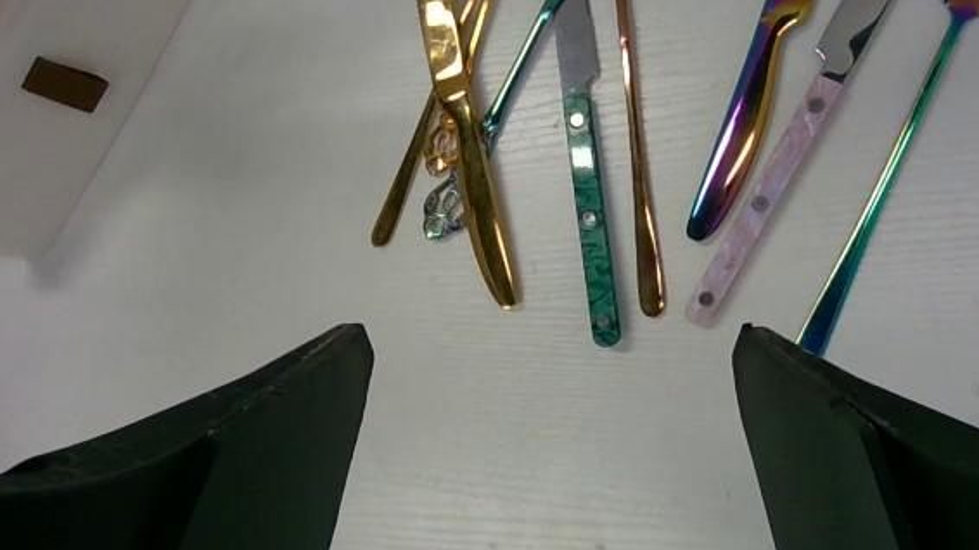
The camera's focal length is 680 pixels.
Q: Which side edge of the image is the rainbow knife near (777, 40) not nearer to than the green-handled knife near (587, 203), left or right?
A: Left
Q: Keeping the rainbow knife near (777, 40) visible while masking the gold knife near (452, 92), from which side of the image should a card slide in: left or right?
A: Left
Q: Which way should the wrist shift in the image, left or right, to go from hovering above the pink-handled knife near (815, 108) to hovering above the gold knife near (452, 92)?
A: Left
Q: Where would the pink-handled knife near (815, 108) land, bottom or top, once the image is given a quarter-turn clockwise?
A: Bottom
